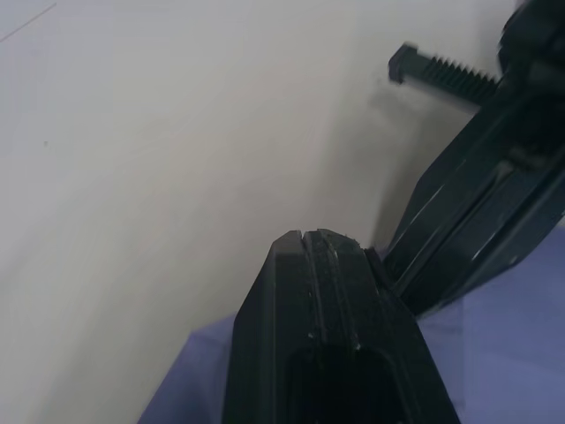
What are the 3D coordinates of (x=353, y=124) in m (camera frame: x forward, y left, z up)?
(0.149, -0.030, 0.037)

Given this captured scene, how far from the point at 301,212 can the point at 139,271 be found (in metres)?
0.06

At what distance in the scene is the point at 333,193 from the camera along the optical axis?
128mm

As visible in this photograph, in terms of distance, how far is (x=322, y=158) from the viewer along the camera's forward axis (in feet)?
0.46

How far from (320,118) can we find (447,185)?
0.08 m

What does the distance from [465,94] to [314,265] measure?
8.8 cm

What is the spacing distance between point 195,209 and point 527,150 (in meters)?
0.10

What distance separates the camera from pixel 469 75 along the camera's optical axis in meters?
0.12

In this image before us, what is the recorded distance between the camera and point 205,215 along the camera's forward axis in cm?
12.7

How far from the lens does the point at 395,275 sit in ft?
0.27

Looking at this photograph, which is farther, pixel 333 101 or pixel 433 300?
pixel 333 101

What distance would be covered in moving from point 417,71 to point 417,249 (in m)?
0.07

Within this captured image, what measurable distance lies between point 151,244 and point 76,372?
44 millimetres

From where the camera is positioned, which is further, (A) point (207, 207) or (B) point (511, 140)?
(A) point (207, 207)

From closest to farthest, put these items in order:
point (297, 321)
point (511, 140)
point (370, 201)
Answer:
point (297, 321)
point (511, 140)
point (370, 201)

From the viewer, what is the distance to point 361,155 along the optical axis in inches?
5.43

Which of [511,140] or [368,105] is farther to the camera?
[368,105]

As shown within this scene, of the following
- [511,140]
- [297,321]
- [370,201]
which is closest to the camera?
[297,321]

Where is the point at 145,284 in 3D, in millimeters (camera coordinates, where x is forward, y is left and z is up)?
(111, 44, -24)

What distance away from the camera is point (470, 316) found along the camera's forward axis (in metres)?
0.09

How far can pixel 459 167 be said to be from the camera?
0.275 feet

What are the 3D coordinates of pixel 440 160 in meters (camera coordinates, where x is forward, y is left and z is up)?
(0.089, -0.040, 0.013)

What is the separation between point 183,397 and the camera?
81 mm
